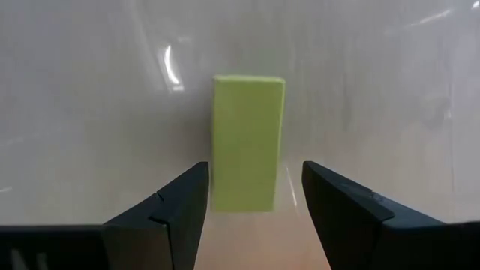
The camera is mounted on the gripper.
Identify whether the end effector should move up or down in the wrist image to point at the light green block at (247, 141). Tell me briefly. -> Up.
what's the side-to-side gap from the fingers to the light green block at (247, 141)
Report lengths in centimeters. Tell me briefly. -> I'd say 0.6 cm left.
